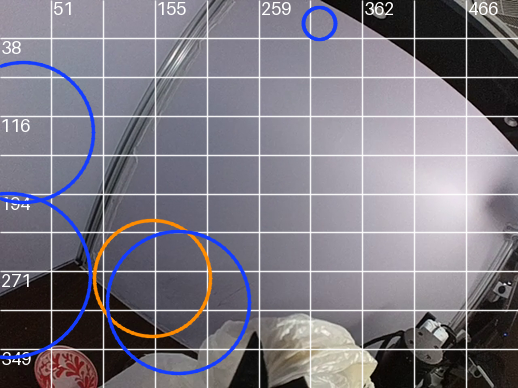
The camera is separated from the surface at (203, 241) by 64.6 cm.
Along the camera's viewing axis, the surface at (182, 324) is 67.9 cm out.
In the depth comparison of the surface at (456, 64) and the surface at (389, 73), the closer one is the surface at (389, 73).
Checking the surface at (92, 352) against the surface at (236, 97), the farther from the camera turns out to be the surface at (236, 97).
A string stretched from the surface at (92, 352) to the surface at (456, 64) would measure 308.1 cm.
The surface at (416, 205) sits 58.7 cm from the camera.
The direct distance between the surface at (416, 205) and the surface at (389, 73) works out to 32.3 cm.
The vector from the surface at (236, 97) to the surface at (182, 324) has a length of 60.7 cm.
